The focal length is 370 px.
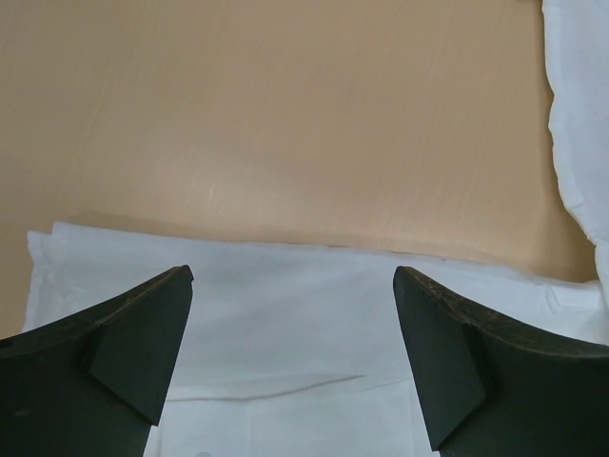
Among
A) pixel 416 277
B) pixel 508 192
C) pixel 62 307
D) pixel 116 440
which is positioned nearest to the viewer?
pixel 116 440

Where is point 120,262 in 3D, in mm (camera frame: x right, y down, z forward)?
(-117, 18, 233)

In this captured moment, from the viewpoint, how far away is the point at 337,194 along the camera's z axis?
0.831 ft

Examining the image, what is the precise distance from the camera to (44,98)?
0.23 m

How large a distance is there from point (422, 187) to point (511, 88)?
10.2 centimetres

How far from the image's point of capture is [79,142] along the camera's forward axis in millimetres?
235

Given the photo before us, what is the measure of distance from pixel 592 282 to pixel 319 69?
24.3 centimetres

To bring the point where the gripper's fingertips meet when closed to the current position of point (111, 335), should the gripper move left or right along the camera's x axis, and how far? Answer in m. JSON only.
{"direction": "left", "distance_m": 0.042}

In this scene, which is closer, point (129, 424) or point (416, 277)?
point (129, 424)

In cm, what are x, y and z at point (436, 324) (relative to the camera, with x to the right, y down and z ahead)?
(3.7, 2.6, 10.5)

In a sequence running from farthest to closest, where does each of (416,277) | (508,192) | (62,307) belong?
(508,192), (62,307), (416,277)

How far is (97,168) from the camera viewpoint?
9.28 inches

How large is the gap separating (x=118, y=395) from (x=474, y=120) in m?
0.27

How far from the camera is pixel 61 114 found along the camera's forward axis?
0.23 meters

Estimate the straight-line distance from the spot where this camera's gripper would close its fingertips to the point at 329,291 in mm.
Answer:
101

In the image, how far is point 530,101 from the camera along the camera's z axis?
27.2cm

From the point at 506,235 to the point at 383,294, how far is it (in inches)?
4.04

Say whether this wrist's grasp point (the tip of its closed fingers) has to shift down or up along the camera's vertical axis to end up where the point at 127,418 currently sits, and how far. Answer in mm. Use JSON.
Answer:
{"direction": "down", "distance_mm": 33}

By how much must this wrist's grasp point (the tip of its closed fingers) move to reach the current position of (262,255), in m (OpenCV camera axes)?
(-0.023, -0.002, 0.093)

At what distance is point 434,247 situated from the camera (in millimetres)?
260

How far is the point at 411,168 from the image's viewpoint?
0.26 metres

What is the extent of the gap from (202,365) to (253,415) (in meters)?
0.05

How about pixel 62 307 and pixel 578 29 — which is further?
pixel 578 29

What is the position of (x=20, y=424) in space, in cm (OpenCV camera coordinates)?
(-4.9, 3.3, 6.3)

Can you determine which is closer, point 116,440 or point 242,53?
point 116,440

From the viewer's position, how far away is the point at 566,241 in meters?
0.27

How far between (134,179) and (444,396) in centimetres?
21.8
